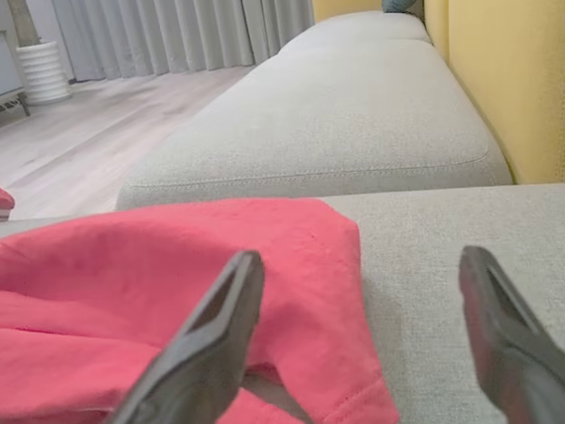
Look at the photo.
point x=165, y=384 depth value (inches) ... 3.1
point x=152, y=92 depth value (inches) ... 130.6
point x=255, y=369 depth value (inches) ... 9.6
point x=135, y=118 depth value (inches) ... 106.1
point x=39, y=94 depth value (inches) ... 134.5
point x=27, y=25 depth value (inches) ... 135.6
